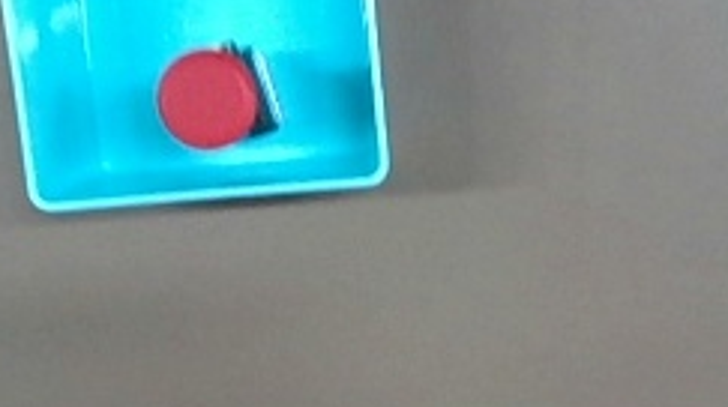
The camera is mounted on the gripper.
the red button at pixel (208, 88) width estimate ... 4 cm
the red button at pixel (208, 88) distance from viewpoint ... 44 cm
